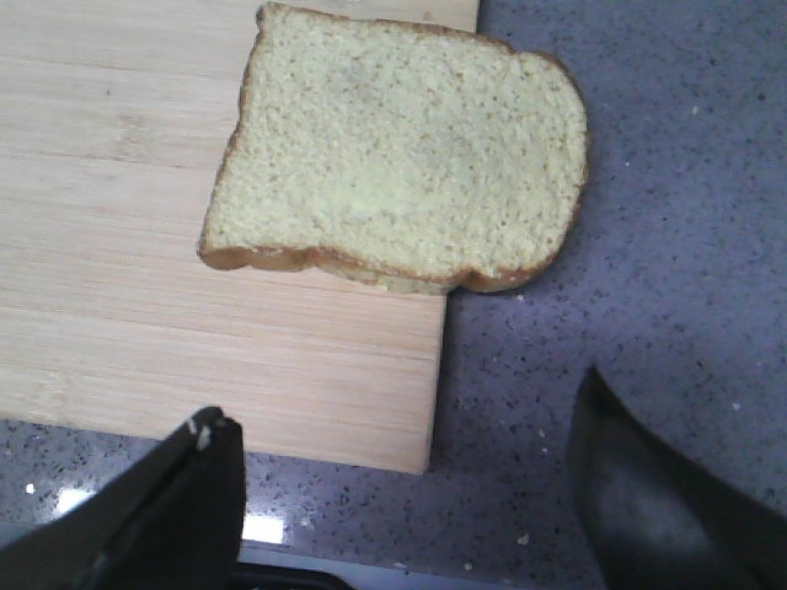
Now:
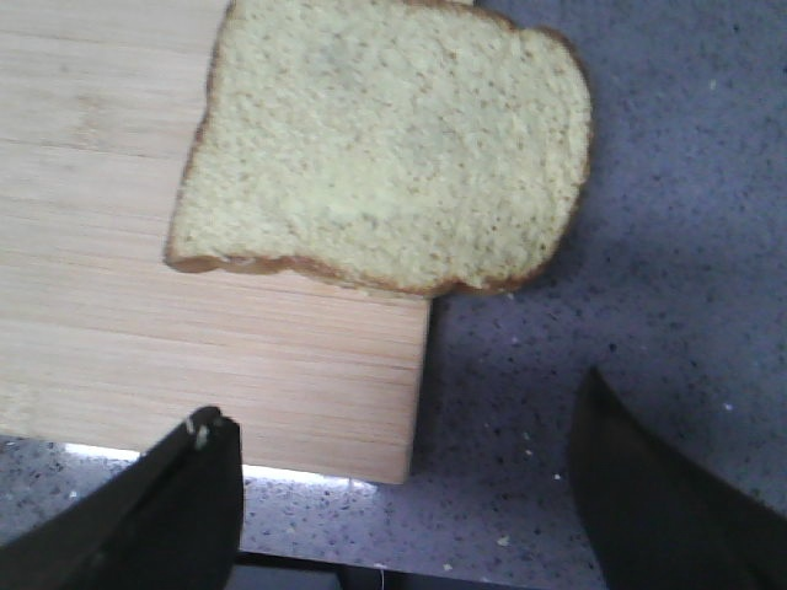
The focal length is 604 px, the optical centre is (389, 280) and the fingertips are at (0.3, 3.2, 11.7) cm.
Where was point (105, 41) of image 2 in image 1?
[146, 69]
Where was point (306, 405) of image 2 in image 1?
[328, 393]
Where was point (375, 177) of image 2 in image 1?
[393, 178]
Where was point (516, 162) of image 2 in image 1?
[521, 166]
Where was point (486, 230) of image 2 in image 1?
[496, 225]
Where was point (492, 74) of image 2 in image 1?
[495, 90]
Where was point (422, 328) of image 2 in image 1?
[439, 321]
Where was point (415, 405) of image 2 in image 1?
[433, 393]
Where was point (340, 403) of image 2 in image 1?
[360, 392]
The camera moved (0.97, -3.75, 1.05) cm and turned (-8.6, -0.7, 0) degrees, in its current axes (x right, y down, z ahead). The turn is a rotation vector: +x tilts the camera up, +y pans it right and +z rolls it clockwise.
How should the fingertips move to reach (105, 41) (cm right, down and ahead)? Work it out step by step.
Match in image 1: (146, 69)
Lens distortion: small
Corrected for the turn = (146, 69) rotated by (8.6, 0.7, 0) degrees = (138, -38)
Shift in y = -38 − 41 = -79 px
Pixels from centre = -38 − 280 = -318 px
Depth = (focal length × move down − pixels from centre × move ahead) / shift = (604 × (-3.75) − (-318) × 1.05) / (-79) = (-2265 − (-333.9)) / (-79) = -1931.1 / (-79) = 24.4 cm
Right of the camera = (x − centre x) × depth / focal length = (105 − 389) × 24.4 / 604 = -11.5 cm
Down from the camera = (y − centre y) × depth / focal length = (41 − 280) × 24.4 / 604 = -9.7 cm
From the fingertips = (right, down, depth) − fingertips = (-11.5, -9.7, 24.4) − (0.3, 3.2, 11.7) = (-11.8, -12.9, 12.7) cm
If I closed now, would that point be between the fingertips? no
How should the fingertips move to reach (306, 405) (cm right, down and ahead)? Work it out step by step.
Match in image 1: (328, 393)
Lens distortion: small
Corrected for the turn = (328, 393) rotated by (8.6, 0.7, 0) degrees = (336, 301)
Shift in y = 301 − 405 = -104 px
Pixels from centre = 301 − 280 = 21 px
Depth = (focal length × move down − pixels from centre × move ahead) / shift = (604 × (-3.75) − 21 × 1.05) / (-104) = (-2265 − 22.05) / (-104) = -2287.05 / (-104) = 22.0 cm
Right of the camera = (x − centre x) × depth / focal length = (306 − 389) × 22.0 / 604 = -3.0 cm
Down from the camera = (y − centre y) × depth / focal length = (405 − 280) × 22.0 / 604 = 4.6 cm
From the fingertips = (right, down, depth) − fingertips = (-3.0, 4.6, 22.0) − (0.3, 3.2, 11.7) = (-3.3, 1.4, 10.3) cm
If I closed now, would that point be between the fingertips? no
